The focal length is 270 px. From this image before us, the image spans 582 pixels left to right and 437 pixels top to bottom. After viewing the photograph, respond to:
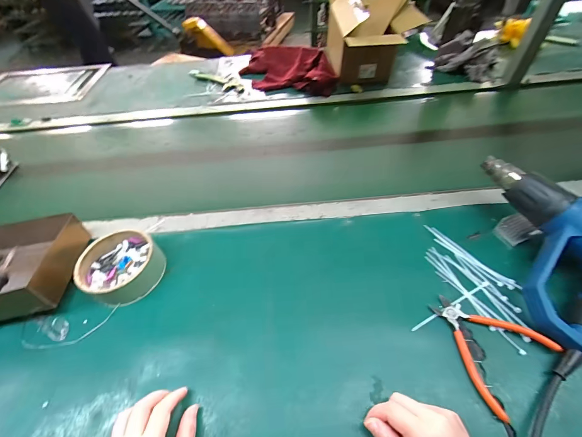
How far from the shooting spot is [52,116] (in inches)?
34.46

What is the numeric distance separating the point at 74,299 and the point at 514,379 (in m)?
0.66

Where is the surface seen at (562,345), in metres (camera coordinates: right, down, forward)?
(0.355, 0.166, 0.359)

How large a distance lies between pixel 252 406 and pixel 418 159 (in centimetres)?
61.2

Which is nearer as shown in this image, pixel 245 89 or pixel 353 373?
pixel 353 373

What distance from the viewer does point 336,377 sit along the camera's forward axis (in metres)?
0.37

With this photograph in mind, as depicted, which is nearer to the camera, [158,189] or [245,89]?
[158,189]

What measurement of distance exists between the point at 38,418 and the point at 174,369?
174 mm

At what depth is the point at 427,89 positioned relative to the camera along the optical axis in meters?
0.84

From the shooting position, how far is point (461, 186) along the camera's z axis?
58.9cm

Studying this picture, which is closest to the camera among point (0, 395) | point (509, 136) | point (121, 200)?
point (0, 395)

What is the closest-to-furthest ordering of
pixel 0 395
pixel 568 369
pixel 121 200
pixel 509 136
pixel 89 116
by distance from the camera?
pixel 568 369, pixel 0 395, pixel 509 136, pixel 121 200, pixel 89 116

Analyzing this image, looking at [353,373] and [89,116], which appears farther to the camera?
[89,116]

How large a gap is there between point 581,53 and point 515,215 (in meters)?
0.88

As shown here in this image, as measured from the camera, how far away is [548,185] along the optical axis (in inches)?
16.39

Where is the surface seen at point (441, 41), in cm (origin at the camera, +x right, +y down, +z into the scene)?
(55.4, -64.9, 101.1)

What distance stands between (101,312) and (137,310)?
0.06 m

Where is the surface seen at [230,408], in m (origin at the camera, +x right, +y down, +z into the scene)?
(-0.077, 0.243, 0.352)

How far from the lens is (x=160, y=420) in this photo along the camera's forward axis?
311mm

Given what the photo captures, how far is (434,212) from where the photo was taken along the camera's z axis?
52.7 cm

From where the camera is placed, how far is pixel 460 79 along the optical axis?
2.825 ft

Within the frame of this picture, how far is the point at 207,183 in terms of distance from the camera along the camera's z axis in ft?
2.80

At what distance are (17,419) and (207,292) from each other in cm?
27.6
